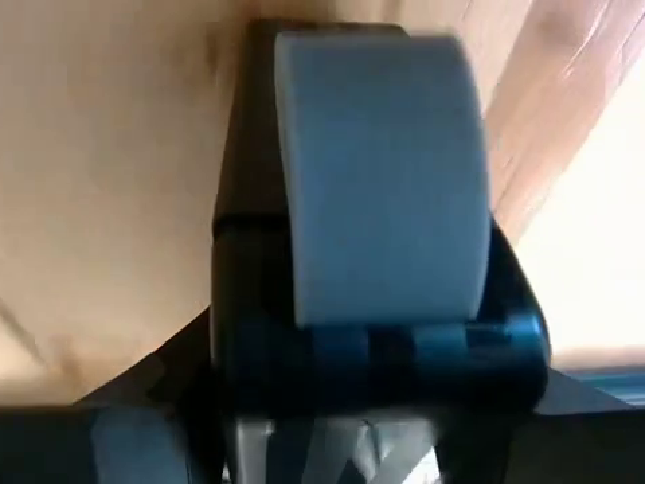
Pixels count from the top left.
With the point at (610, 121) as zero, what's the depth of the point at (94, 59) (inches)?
Roughly -2 inches
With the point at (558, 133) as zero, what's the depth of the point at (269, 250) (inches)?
Roughly -4 inches
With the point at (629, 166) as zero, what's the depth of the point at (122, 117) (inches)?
Roughly -2 inches
